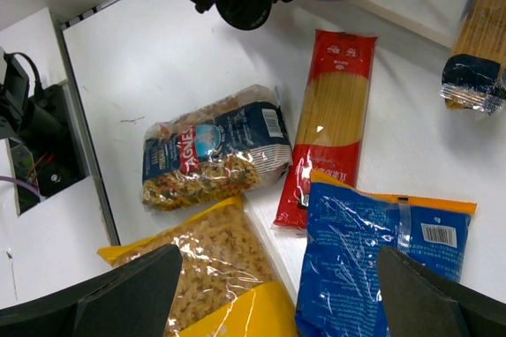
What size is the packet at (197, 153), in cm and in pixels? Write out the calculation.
Physical span ≈ 18.3 cm
Edges: (143, 170), (285, 128)
Span in pixels = √((285 − 143)² + (170 − 128)²) = 148 px
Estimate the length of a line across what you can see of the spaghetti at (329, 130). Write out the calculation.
Physical span ≈ 8.1 cm
Edges: (299, 124), (361, 138)
Span in pixels = √((361 − 299)² + (138 − 124)²) = 64 px
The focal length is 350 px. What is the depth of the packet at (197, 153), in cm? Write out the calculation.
Distance = focal length × physical span ÷ span in pixels = 350 × 18.3 ÷ 148 = 43.3 cm
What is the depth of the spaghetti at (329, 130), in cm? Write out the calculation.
Distance = focal length × physical span ÷ span in pixels = 350 × 8.1 ÷ 64 = 44.3 cm
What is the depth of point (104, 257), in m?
0.398
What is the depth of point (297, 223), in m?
0.409
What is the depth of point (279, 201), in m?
0.443
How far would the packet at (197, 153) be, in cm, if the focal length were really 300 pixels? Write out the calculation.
Distance = focal length × physical span ÷ span in pixels = 300 × 18.3 ÷ 148 = 37.1 cm
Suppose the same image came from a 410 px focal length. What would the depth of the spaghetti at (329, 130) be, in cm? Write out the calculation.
Distance = focal length × physical span ÷ span in pixels = 410 × 8.1 ÷ 64 = 51.9 cm
